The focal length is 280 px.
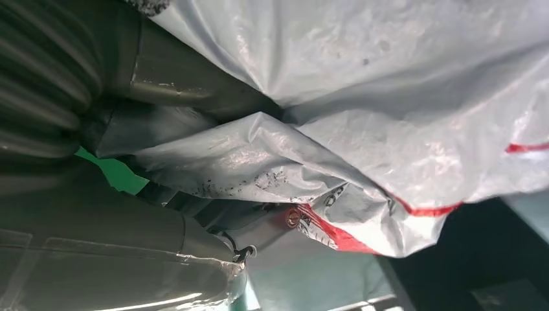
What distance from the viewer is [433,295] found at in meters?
0.21

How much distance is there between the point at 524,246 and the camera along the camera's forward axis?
22.1cm

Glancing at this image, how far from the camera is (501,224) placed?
0.24 metres

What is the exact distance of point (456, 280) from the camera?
0.711 ft

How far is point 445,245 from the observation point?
0.24m

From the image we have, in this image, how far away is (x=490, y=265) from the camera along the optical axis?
0.22 m
